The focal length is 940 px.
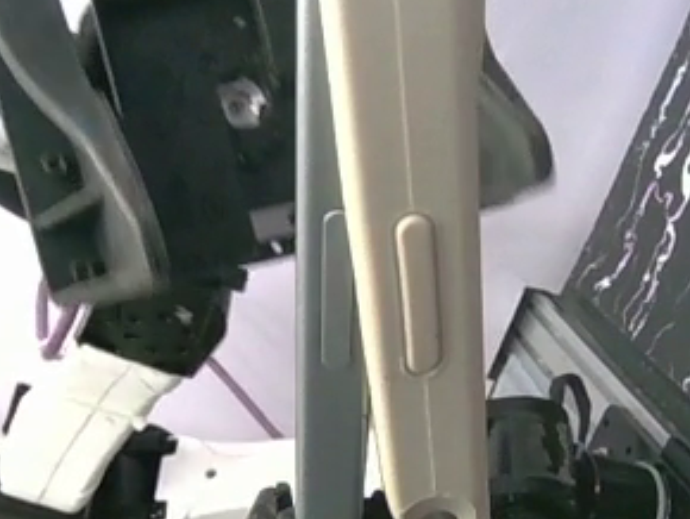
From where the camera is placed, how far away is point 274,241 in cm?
28.7

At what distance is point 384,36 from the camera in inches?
3.10

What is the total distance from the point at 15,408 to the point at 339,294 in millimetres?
505

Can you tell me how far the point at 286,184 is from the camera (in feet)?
0.949

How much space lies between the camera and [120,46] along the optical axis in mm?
284

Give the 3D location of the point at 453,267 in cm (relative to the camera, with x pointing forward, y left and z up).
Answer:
(8.8, -1.0, -0.1)

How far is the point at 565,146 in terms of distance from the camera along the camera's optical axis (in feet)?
2.682

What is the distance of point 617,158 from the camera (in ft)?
2.611

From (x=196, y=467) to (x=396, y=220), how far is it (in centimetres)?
51.8

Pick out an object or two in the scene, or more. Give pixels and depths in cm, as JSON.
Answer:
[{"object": "cream case", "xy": [405, 165], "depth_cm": 8.3}]

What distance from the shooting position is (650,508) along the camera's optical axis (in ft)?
1.868

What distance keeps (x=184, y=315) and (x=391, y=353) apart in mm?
316

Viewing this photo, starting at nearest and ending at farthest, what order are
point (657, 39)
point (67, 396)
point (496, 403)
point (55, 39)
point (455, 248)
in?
point (455, 248) < point (55, 39) < point (67, 396) < point (496, 403) < point (657, 39)

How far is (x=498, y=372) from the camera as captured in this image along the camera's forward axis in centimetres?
88.7

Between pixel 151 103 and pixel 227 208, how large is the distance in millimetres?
38

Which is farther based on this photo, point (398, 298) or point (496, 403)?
point (496, 403)

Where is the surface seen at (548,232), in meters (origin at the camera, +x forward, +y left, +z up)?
(0.842, -0.181, 0.023)

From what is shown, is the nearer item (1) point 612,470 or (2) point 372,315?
(2) point 372,315
